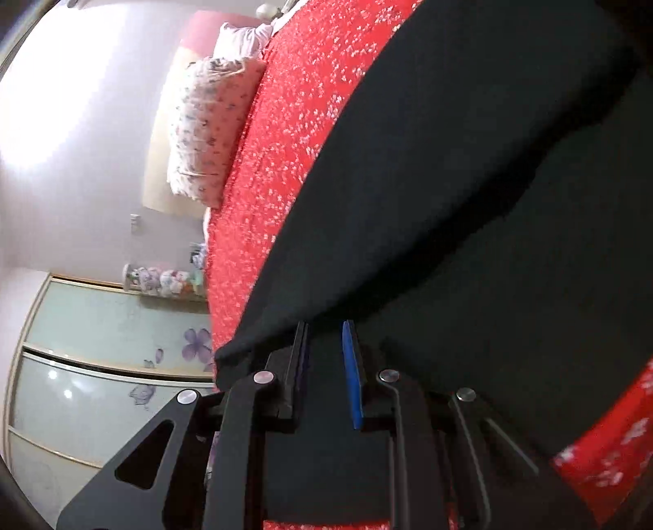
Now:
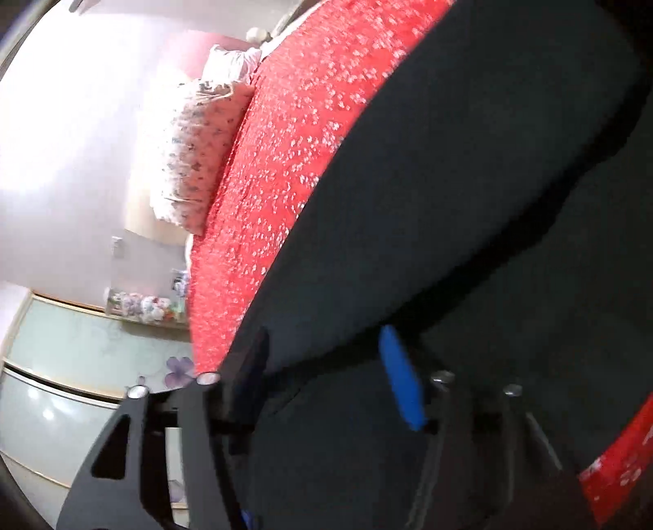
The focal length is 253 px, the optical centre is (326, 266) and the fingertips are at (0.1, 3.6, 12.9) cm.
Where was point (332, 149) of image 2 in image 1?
[334, 121]
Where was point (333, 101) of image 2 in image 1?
[337, 75]
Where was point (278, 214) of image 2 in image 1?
[287, 185]
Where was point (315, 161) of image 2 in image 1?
[320, 132]
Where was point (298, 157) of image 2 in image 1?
[306, 129]
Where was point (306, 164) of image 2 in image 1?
[312, 136]
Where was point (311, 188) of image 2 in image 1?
[314, 159]
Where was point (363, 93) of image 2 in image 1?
[364, 66]
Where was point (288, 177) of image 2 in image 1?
[296, 149]
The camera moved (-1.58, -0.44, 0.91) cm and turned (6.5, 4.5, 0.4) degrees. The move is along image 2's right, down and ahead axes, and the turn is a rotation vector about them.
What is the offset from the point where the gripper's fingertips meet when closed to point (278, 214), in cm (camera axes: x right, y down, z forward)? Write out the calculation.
Same point in image 1: (287, 185)
Lens distortion: small
With the camera's turn undone = (287, 185) rotated by (-6.5, -4.5, -0.4) degrees = (267, 215)
Disparity in x = 267 - 278 = -11 px
Pixels from centre = 267 - 326 = -59 px
Depth = (focal length * move right - pixels from centre * move ahead) / disparity = (253 * (-1.58) - (-59) * 0.91) / (-11) = (-399.74 - (-53.69)) / (-11) = -346.05 / (-11) = 31.5 cm
Right of the camera ~ -6.2 cm
Down from the camera ~ -6.6 cm
From the fingertips = (right, down, depth) - fingertips = (-6.2, -6.6, 31.5) - (0.1, 3.6, 12.9) = (-6.3, -10.2, 18.6) cm
Between the fingers? no
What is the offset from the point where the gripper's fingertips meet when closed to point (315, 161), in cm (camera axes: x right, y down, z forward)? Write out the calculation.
Same point in image 1: (320, 132)
Lens distortion: noticeable, but triangulation still works here
With the camera's turn undone = (320, 132) rotated by (-6.5, -4.5, -0.4) degrees = (300, 166)
Disparity in x = 300 - 315 = -15 px
Pixels from centre = 300 - 326 = -26 px
Depth = (focal length * move right - pixels from centre * move ahead) / disparity = (253 * (-1.58) - (-26) * 0.91) / (-15) = (-399.74 - (-23.66)) / (-15) = -376.08 / (-15) = 25.1 cm
Right of the camera ~ -1.2 cm
Down from the camera ~ -11.1 cm
From the fingertips = (right, down, depth) - fingertips = (-1.2, -11.1, 25.1) - (0.1, 3.6, 12.9) = (-1.3, -14.7, 12.2) cm
Between the fingers? no
